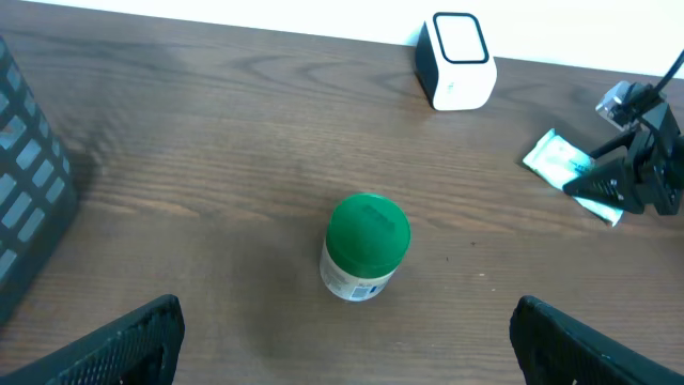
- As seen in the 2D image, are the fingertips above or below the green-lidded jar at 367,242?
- below
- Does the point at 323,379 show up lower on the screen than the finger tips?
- yes
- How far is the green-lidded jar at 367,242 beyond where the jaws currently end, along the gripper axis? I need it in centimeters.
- 15.1 cm
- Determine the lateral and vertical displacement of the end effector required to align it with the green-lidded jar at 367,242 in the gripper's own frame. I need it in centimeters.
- right: 1.7 cm; down: 7.9 cm
